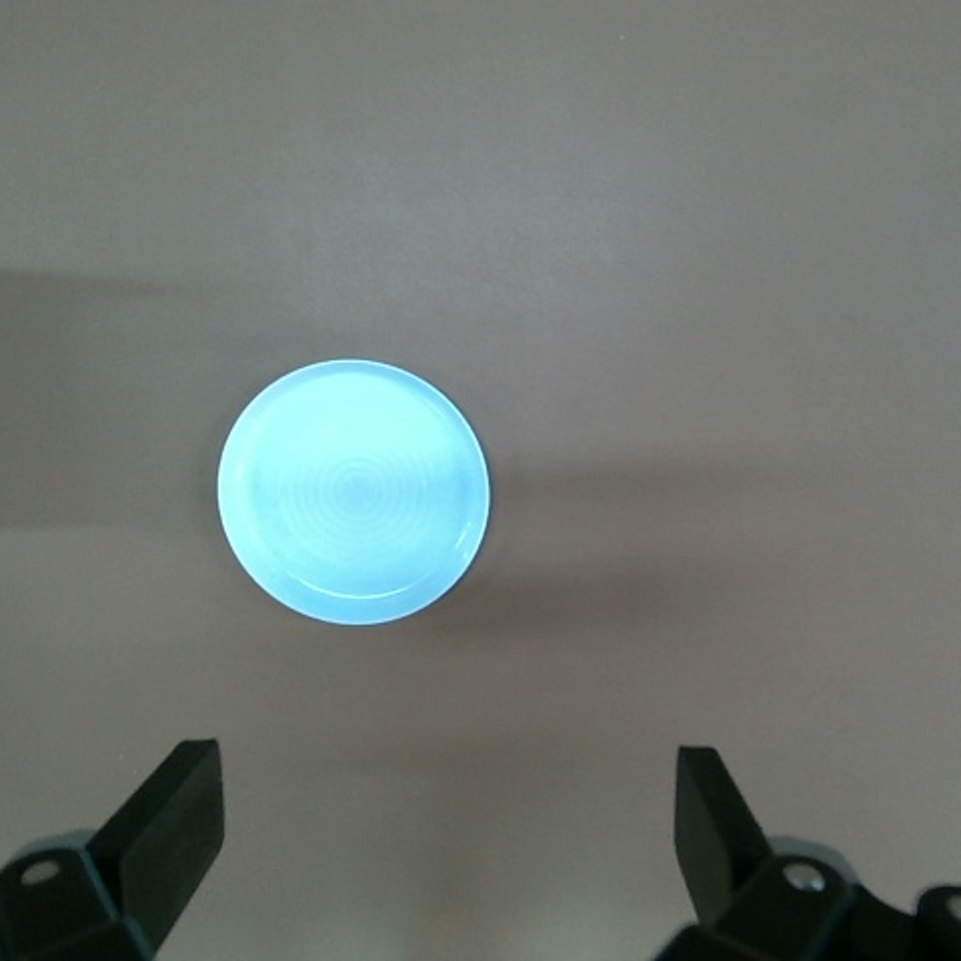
<question>Tell me how wide the plate is. [mm] Return JSON.</question>
<answer>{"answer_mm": 184}</answer>
